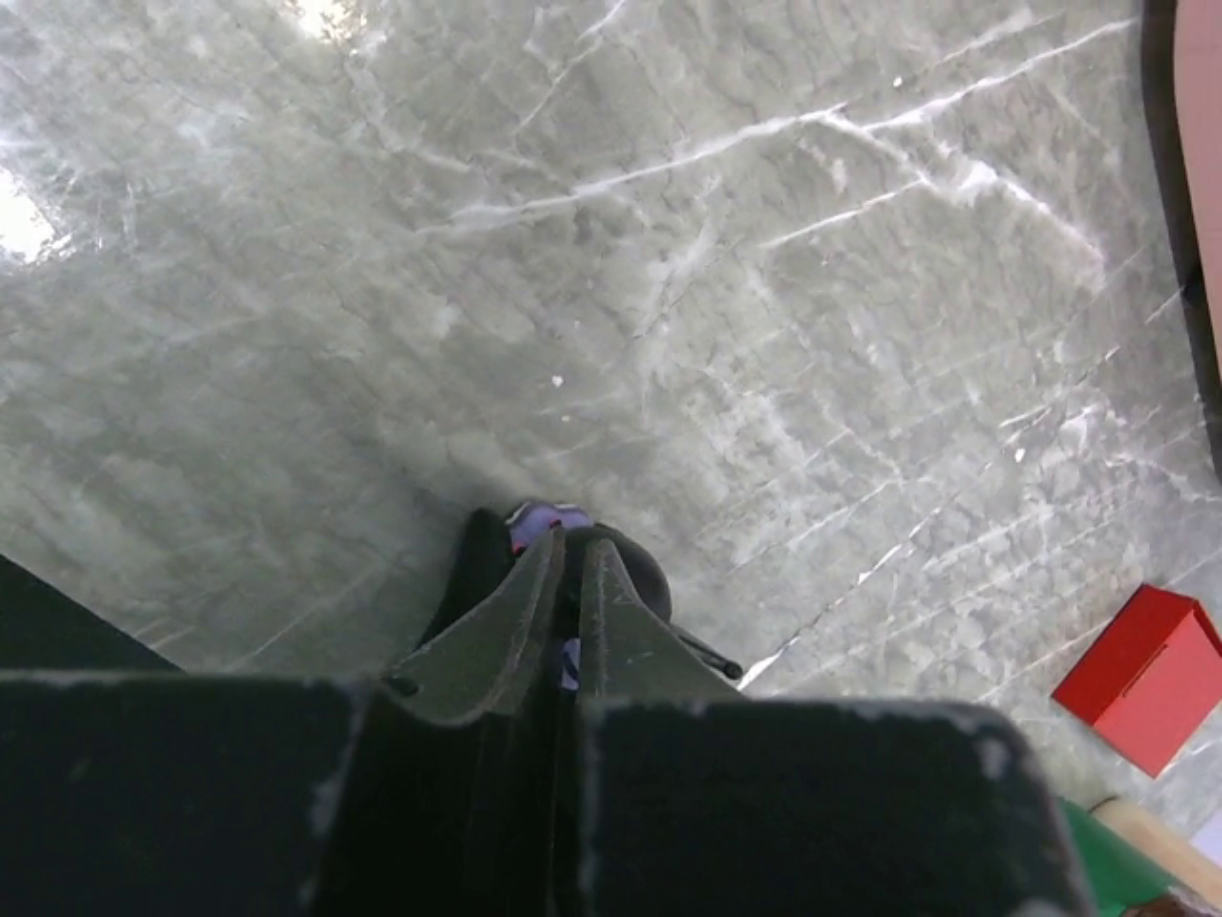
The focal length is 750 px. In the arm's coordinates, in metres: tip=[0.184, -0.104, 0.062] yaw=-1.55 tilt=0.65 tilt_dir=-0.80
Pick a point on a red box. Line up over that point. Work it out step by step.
Red box: at (1142, 686)
Spot straight below the gripper: (482, 446)
Error right in the image ≈ 0.339 m
Error up in the image ≈ -0.196 m
Image right, in the arm's axes = (cos(yaw), sin(yaw)) = (cos(-1.55), sin(-1.55)) = (0.021, -1.000)
Image up, in the arm's axes = (-sin(yaw), cos(yaw)) = (1.000, 0.021)
Move = error right × image right + error up × image up = 0.339 × (0.021, -1.000) + (-0.196) × (1.000, 0.021) = (-0.189, -0.343) m
Goal = tip + move = (0.184, -0.104) + (-0.189, -0.343) = (-0.005, -0.447) m
Length of the move = √((-0.189)² + (-0.343)²) = 0.392 m
Lined up already (within 0.02 m)? 0.392 ≥ 0.02, so no
